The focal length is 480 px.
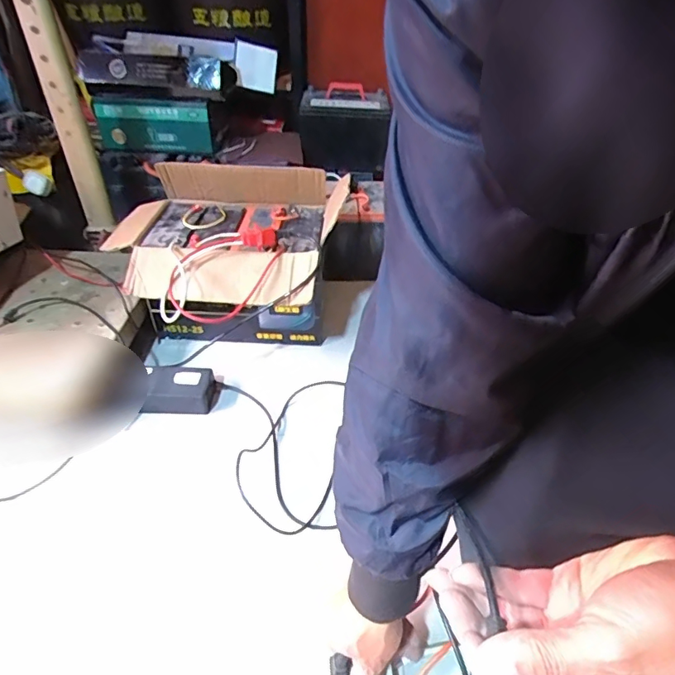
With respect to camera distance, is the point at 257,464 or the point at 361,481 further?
the point at 257,464

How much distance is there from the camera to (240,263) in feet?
2.62

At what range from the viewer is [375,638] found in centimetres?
43.3

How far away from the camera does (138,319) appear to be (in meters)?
0.86

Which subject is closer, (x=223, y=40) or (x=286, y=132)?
(x=223, y=40)

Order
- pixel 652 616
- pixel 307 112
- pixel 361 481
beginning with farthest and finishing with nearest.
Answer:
1. pixel 307 112
2. pixel 361 481
3. pixel 652 616

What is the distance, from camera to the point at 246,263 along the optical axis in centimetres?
79.4

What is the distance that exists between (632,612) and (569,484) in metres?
0.08

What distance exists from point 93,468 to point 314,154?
35.20 inches

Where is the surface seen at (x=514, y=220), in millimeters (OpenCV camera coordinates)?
(79, -53, 217)

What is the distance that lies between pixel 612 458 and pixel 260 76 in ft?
4.01

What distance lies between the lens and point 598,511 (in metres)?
0.30

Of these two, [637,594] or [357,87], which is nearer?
[637,594]

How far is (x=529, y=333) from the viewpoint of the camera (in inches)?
9.89

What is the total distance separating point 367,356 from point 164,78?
98.0 centimetres

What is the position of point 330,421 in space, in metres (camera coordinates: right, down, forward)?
(-0.012, 0.139, 0.800)

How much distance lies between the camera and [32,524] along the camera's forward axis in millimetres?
628

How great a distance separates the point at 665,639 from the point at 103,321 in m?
0.82

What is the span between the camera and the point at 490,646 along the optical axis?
0.824 feet

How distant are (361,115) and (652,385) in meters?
1.13

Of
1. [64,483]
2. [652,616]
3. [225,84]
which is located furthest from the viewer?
[225,84]

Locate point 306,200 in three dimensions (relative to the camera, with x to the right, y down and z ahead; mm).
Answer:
(-61, -267, 946)

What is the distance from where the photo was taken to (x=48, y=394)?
0.78 metres
